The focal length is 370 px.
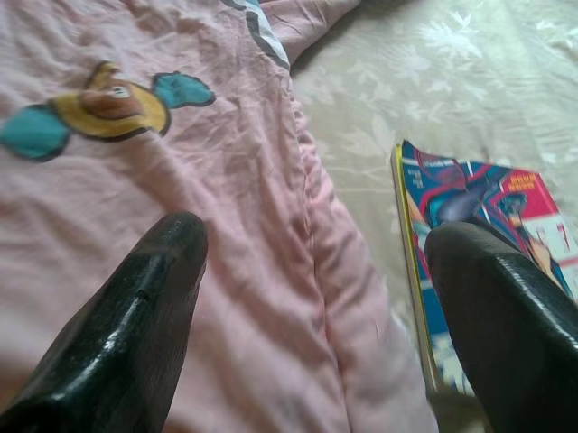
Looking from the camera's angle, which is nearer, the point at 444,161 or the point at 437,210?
the point at 437,210

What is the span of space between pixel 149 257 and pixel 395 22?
0.505 m

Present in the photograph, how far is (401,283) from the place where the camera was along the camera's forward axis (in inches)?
9.00

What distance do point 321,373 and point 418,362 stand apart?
0.056 meters

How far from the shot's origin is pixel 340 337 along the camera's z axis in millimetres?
189

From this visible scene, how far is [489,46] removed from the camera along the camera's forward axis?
0.492m

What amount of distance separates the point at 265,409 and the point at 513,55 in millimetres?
548

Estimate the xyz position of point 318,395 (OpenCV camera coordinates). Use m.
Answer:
(0.013, 0.086, 0.172)

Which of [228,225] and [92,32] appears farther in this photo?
[92,32]

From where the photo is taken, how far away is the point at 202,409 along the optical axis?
0.504 feet

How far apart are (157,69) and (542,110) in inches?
16.58

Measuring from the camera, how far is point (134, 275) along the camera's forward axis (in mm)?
67

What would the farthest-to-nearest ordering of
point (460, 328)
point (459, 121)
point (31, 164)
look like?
1. point (459, 121)
2. point (31, 164)
3. point (460, 328)

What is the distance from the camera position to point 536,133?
0.387 metres

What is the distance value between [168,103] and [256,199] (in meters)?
0.091

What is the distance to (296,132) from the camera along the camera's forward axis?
0.248 meters

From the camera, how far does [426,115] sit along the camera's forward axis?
0.363 metres

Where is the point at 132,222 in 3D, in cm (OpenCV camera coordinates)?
(-8.3, 0.4, 19.0)

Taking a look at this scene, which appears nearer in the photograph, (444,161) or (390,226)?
(390,226)

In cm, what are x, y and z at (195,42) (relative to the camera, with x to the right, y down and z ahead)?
(-7.2, -13.0, 27.4)

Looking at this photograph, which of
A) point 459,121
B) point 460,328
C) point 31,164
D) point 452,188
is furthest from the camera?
point 459,121

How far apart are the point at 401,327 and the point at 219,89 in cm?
19.6

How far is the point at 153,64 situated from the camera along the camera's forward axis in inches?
10.03
